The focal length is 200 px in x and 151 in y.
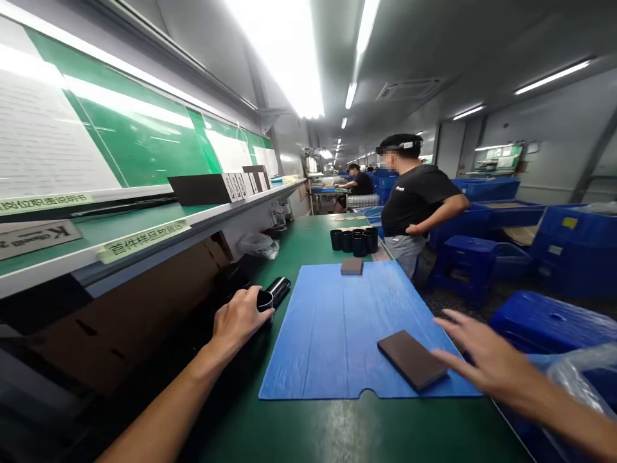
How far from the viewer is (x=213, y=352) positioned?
31.5 cm

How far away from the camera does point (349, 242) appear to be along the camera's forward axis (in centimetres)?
83.7

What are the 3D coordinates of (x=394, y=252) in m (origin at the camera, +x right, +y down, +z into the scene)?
(0.553, 0.179, 1.232)

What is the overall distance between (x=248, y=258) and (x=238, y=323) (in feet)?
1.832

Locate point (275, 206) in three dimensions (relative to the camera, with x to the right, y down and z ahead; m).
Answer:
(-0.221, -0.226, 1.383)

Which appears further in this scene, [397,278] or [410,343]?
[397,278]

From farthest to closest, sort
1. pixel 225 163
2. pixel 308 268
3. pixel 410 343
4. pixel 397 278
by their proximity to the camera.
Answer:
pixel 225 163 > pixel 308 268 > pixel 397 278 > pixel 410 343

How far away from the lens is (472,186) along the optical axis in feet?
7.993

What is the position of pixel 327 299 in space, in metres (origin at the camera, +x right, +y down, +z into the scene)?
(0.055, 0.259, 0.571)

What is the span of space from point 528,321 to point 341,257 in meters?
0.829

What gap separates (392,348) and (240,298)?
315mm

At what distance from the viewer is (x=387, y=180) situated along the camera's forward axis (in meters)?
4.875

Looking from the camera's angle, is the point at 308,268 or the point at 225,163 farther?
the point at 225,163

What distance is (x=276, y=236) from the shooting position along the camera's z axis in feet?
3.820

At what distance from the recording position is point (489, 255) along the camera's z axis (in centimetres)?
141.5

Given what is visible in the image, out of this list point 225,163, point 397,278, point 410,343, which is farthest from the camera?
point 225,163

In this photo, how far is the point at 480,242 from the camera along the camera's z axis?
1.438 metres

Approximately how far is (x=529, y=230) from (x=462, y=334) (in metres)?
3.672

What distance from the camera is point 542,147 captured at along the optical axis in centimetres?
399.4

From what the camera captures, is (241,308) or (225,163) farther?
(225,163)

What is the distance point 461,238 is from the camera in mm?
1517

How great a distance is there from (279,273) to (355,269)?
0.276m

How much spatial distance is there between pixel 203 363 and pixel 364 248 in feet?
2.075
